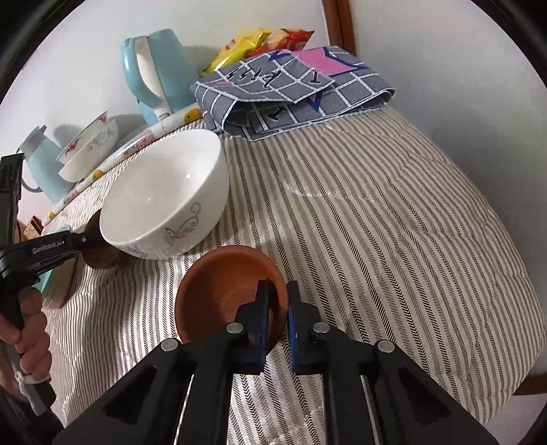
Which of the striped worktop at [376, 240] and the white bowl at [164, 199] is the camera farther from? the white bowl
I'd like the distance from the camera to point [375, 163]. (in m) 0.182 m
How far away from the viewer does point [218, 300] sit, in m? 0.120 m
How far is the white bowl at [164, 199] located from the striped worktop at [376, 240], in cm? 19.2 cm
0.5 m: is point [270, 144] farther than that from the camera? no
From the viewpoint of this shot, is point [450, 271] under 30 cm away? yes
